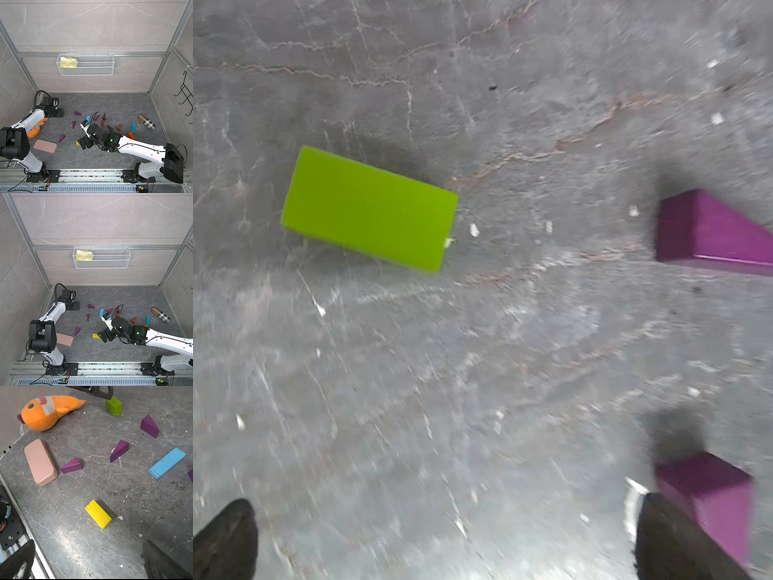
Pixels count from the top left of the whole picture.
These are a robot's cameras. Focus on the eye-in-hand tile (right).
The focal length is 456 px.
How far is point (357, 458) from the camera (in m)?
0.19
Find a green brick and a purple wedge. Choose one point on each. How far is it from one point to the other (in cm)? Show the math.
Green brick: at (368, 217), depth ≈ 16.4 cm
Purple wedge: at (709, 501), depth ≈ 16.7 cm
Offset in the image plane ≈ 15.8 cm
Depth offset = 16.7 − 16.4 = 0.3 cm
Total distance = √(offset in the image plane² + depth offset²) = √(15.8² + 0.3²) = 15.8 cm
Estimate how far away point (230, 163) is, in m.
0.19
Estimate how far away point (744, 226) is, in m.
0.18
